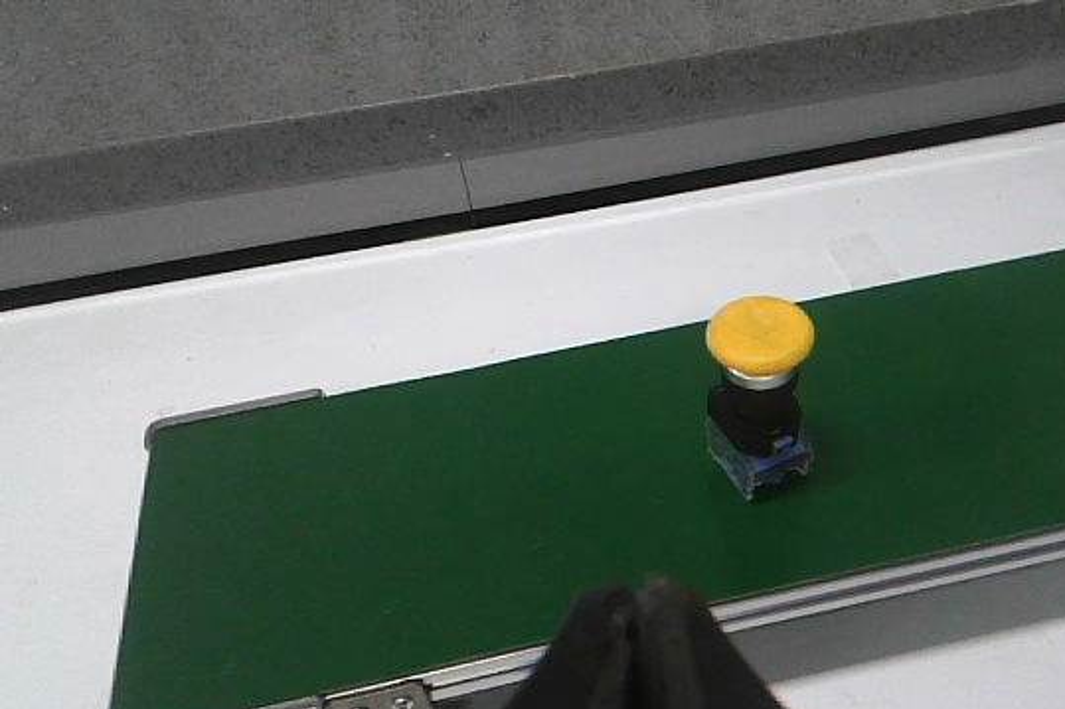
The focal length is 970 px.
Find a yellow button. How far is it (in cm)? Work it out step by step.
Location: (761, 334)
Endpoints: (706, 335), (813, 335)
Size in the image = 813 − 706 = 107 px
Physical size ≈ 3.6 cm
Distance from the camera = focal length × physical size ÷ size in the image = 970 × 3.6 ÷ 107 = 32.6 cm
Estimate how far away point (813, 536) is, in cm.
36.7
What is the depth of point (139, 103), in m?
0.560
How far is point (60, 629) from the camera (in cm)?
44.4
